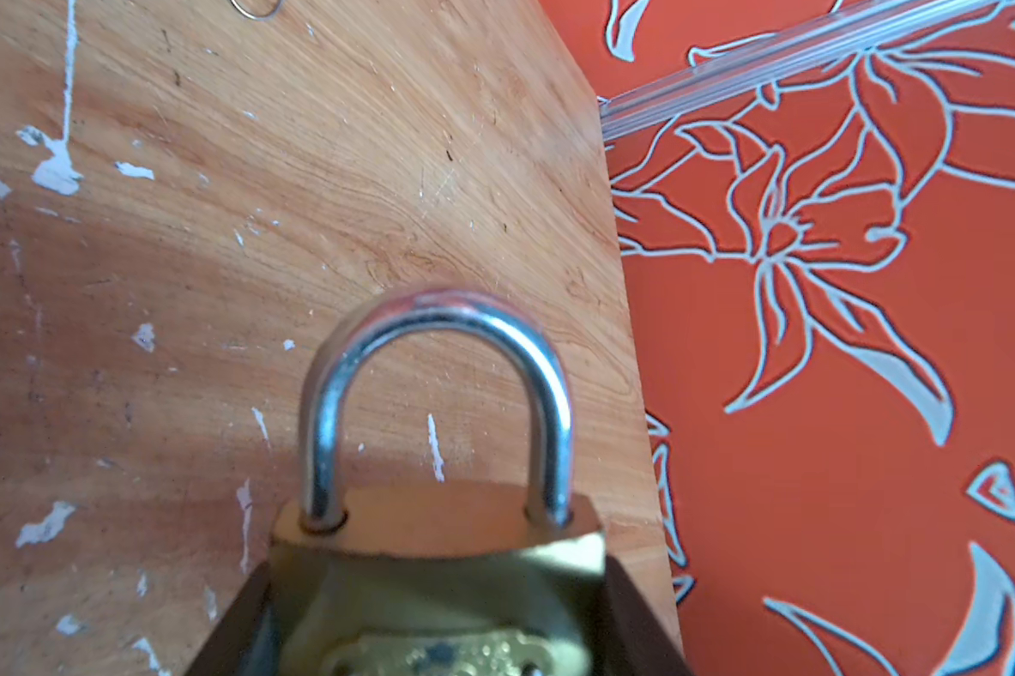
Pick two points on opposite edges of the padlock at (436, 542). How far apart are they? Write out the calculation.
True size ≈ 4.6 cm
Edges: (271, 542), (604, 542)
Size in the image = 604 − 271 = 333 px
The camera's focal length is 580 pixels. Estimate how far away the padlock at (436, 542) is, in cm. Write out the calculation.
Depth = focal length × true size ÷ size in the image = 580 × 4.6 ÷ 333 = 8.0 cm
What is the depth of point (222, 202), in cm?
18.5
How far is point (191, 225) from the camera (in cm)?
17.3
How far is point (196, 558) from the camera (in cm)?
15.0
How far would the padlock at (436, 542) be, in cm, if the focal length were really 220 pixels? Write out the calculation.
Depth = focal length × true size ÷ size in the image = 220 × 4.6 ÷ 333 = 3.0 cm
